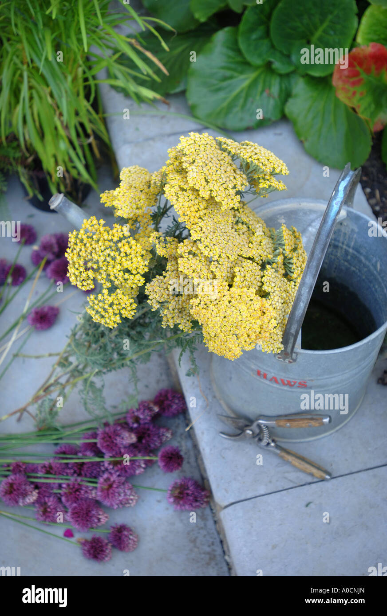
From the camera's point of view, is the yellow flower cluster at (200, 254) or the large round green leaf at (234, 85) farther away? The large round green leaf.
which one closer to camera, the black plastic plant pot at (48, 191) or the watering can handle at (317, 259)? The watering can handle.
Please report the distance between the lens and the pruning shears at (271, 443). 1.21 m.
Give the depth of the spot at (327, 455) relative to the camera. 1.24 m.
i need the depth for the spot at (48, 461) 1.26 m.
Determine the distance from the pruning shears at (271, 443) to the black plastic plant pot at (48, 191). 0.70 m.
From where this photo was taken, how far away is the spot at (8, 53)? 1.31 m.
